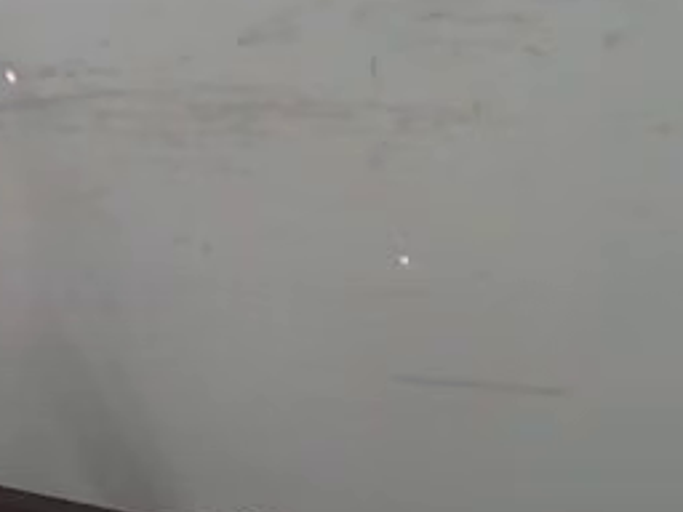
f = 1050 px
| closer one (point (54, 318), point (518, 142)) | point (518, 142) |
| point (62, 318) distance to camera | 89 centimeters |
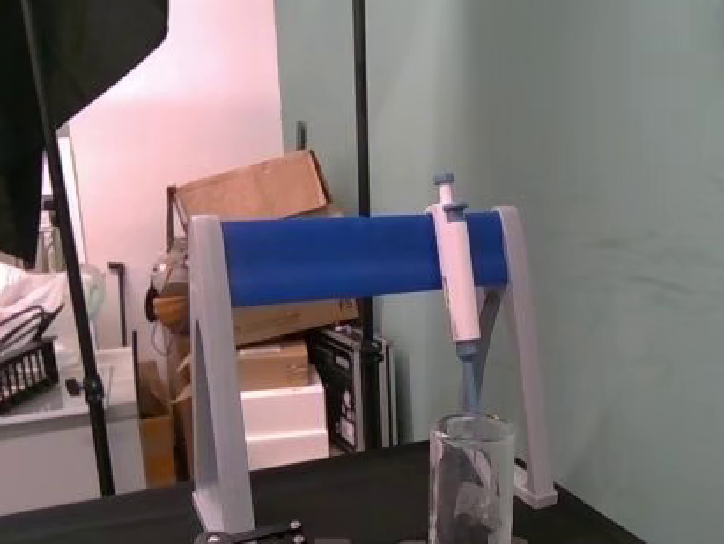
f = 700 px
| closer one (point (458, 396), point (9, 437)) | point (9, 437) |
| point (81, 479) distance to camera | 117 centimeters |
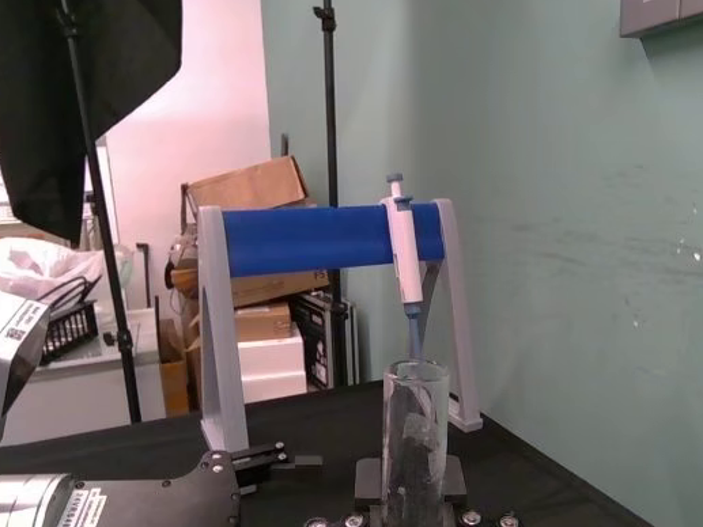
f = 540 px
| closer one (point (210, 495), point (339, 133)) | point (210, 495) |
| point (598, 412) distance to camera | 86 centimeters |
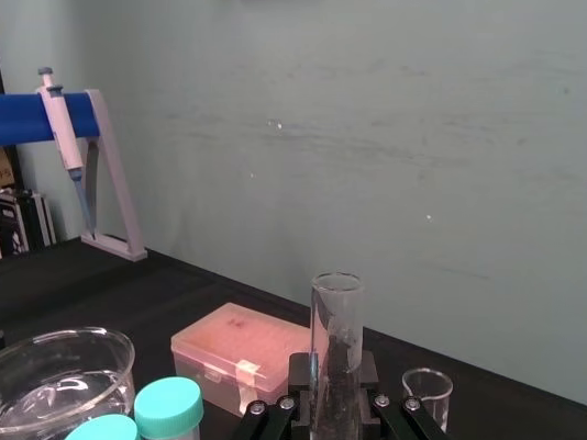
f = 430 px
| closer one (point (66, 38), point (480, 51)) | point (480, 51) |
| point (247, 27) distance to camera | 86 centimeters |
